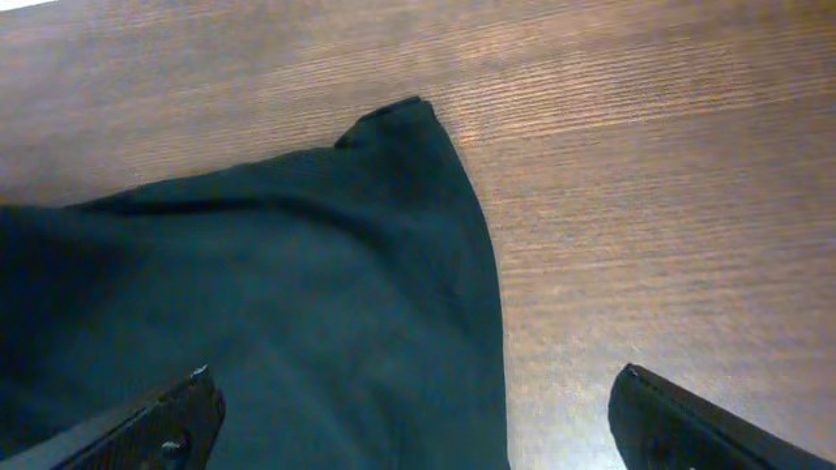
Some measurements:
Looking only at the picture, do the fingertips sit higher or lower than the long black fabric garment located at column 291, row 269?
lower
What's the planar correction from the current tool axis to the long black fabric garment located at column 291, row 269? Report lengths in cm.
7.1 cm left, 4.9 cm down
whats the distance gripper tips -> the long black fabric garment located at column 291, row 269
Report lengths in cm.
16.5 cm
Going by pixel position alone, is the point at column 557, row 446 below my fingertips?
yes
